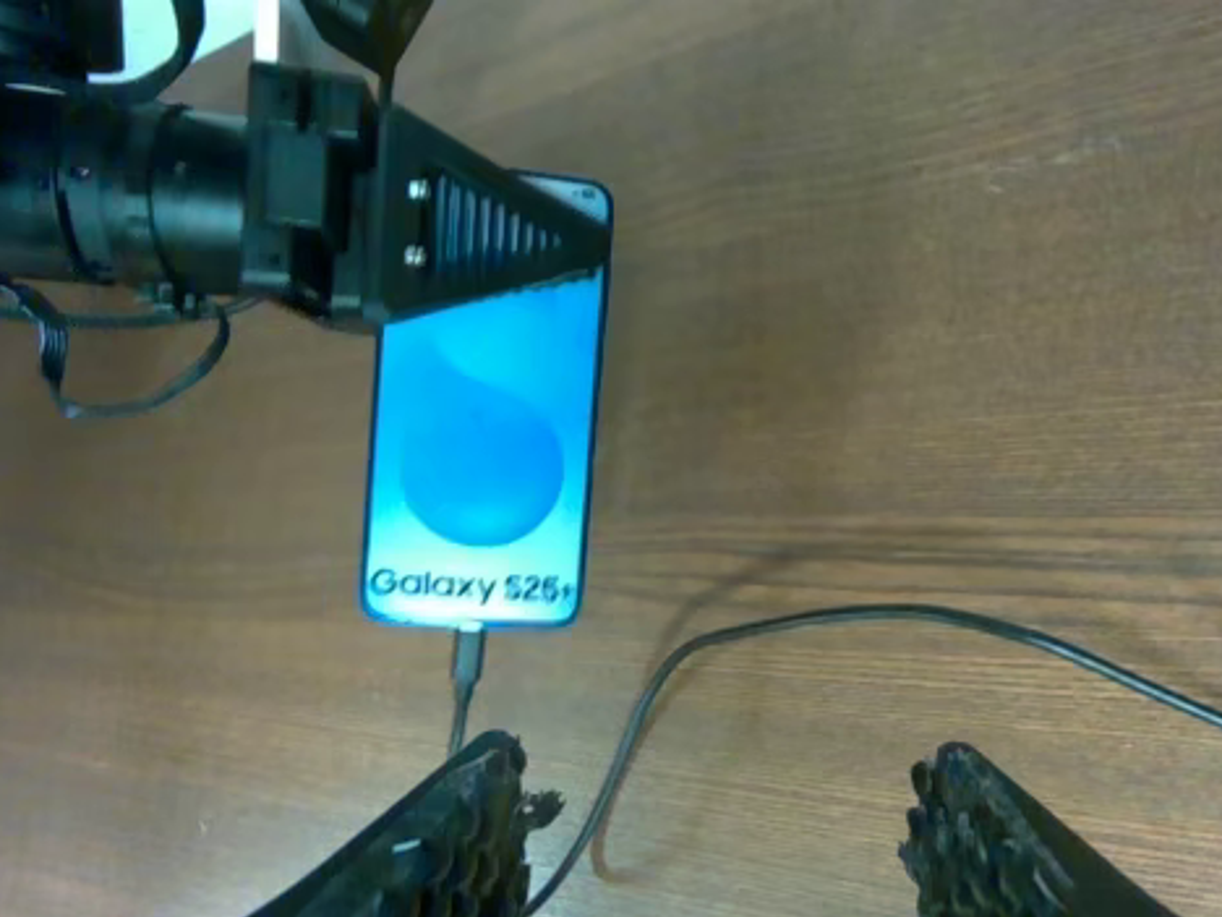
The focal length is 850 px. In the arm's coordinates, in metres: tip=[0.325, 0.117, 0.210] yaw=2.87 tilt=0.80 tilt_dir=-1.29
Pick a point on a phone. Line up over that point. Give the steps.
Phone: at (486, 395)
Going straight down, the gripper lands at: (1043, 705)
Gap right in the image ≈ -0.157 m
Gap up in the image ≈ 0.102 m
Image right, in the arm's axes = (cos(yaw), sin(yaw)) = (cos(2.87), sin(2.87)) = (-0.963, 0.268)
Image up, in the arm's axes = (-sin(yaw), cos(yaw)) = (-0.268, -0.963)
Move = gap right × image right + gap up × image up = -0.157 × (-0.963, 0.268) + 0.102 × (-0.268, -0.963) = (0.124, -0.140) m
New position = tip + move = (0.325, 0.117) + (0.124, -0.140) = (0.449, -0.023) m
Distance to move = √(0.124² + (-0.140)²) = 0.187 m
Already lined up (within 0.02 m)? 0.187 ≥ 0.02, so no
